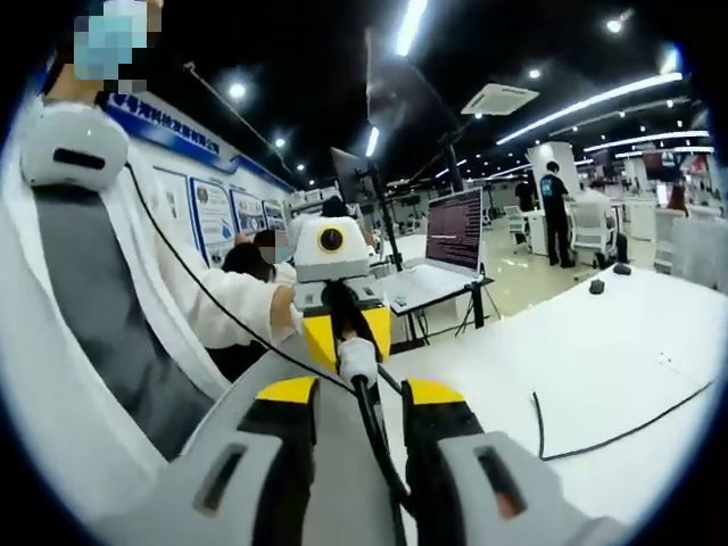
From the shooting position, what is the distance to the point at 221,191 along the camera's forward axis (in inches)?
83.97

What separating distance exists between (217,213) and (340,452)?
2.411m

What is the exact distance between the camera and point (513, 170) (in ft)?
15.370

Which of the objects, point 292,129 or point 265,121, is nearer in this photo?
point 265,121

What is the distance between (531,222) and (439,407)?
4.268 metres

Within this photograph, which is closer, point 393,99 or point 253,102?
point 393,99

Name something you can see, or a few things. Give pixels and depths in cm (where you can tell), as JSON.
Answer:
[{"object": "gland", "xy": [356, 357], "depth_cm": 13.0}, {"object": "dark cable", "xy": [371, 421]}]

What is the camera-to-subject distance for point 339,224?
24.3cm

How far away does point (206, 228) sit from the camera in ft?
5.918

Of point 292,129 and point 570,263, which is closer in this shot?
point 570,263

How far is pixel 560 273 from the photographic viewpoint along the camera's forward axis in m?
2.346

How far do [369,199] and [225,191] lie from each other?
172.4cm

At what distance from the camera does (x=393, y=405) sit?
1.416 ft

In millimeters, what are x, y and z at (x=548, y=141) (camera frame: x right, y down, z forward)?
(4377, -3143, 3751)

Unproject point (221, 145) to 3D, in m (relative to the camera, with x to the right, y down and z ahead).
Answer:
(-1.739, -1.578, 2.242)

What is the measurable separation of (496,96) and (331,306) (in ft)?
11.022

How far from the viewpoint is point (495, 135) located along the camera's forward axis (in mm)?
3925

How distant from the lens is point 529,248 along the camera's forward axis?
138.36 inches
